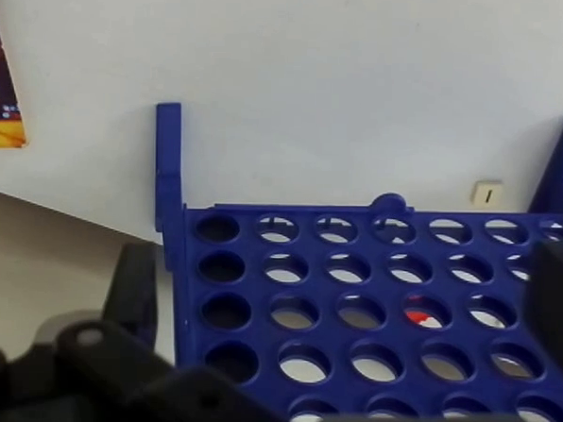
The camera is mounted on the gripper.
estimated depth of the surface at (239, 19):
384 millimeters
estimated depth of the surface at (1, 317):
431 millimeters
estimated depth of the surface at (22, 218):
499 millimeters
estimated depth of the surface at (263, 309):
353 millimeters
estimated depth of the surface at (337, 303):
364 millimeters
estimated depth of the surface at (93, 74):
391 millimeters
